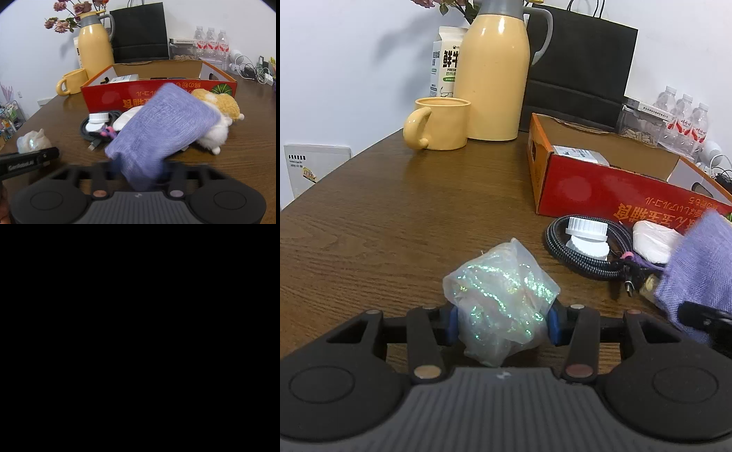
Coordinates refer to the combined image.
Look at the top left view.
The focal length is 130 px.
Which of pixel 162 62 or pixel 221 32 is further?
pixel 221 32

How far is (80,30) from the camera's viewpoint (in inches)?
16.01

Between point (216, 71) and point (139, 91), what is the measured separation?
223 mm

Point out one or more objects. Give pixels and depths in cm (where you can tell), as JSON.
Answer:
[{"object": "white-and-tan plush toy", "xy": [215, 135], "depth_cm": 13.1}, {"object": "coiled black braided cable", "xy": [83, 131]}, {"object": "lilac woven cloth pouch", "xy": [163, 127]}, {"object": "open red cardboard box", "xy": [110, 96], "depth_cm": 25.2}]

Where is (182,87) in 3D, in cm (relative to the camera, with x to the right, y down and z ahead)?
(7.9, -4.4, 22.3)

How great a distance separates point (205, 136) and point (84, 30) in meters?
0.52

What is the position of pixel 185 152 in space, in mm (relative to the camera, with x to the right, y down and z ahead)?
(67, 55, 168)

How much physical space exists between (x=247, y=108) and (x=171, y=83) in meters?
0.23

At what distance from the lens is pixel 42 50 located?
723 mm

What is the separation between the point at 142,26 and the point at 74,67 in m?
0.53

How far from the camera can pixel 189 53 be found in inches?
18.91

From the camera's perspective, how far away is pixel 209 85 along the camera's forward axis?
0.21m

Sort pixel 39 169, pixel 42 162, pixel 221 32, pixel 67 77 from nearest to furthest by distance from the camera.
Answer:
pixel 42 162
pixel 39 169
pixel 67 77
pixel 221 32

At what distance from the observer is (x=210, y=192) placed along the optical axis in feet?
0.16

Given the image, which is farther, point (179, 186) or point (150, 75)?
point (150, 75)

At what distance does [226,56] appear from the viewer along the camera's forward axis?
0.49m

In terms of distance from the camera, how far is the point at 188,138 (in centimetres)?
12.7

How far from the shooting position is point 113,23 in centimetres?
40.5
